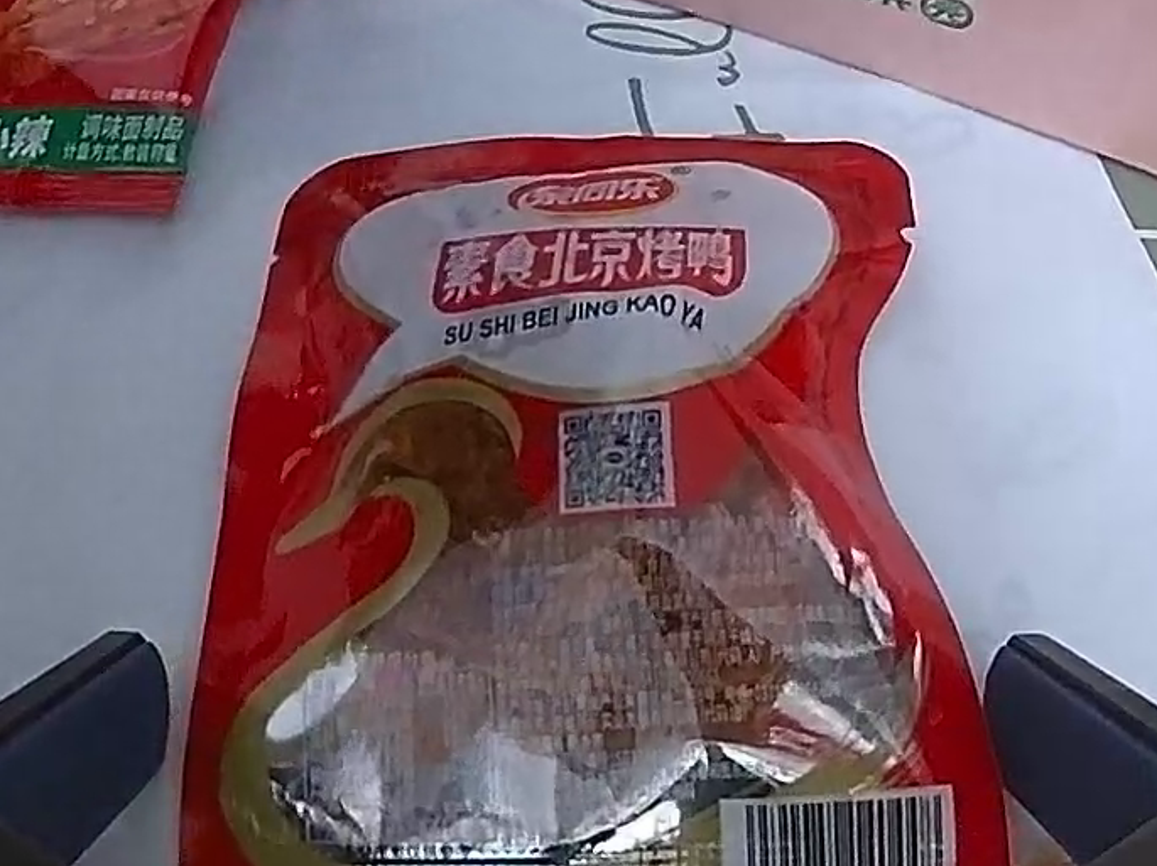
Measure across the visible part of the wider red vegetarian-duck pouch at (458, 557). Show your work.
Actual span ≈ 7.9 cm
Edge pixels: (214, 565), (910, 543)
Apparent span = √((910 − 214)² + (565 − 543)²) = 696 px
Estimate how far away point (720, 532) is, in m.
0.128
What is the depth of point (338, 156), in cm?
20.7
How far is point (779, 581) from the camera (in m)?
0.126
